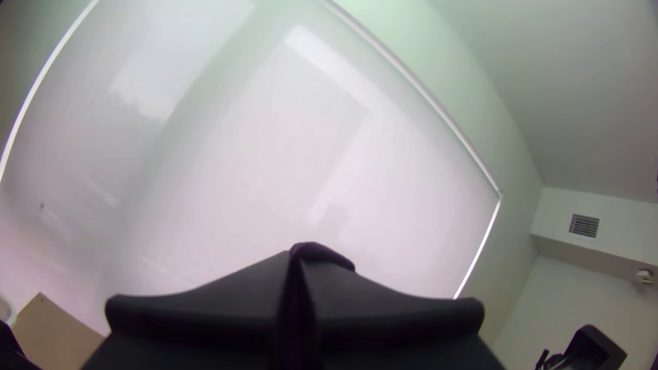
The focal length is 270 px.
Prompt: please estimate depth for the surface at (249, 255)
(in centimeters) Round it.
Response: 74 cm

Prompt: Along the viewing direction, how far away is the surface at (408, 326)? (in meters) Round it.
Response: 0.04 m

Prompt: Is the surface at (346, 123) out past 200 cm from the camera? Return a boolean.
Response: false

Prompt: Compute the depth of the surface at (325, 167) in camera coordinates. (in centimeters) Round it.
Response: 82 cm

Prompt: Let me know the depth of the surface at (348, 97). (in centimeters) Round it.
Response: 85 cm

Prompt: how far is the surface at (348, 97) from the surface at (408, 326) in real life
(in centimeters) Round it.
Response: 86 cm

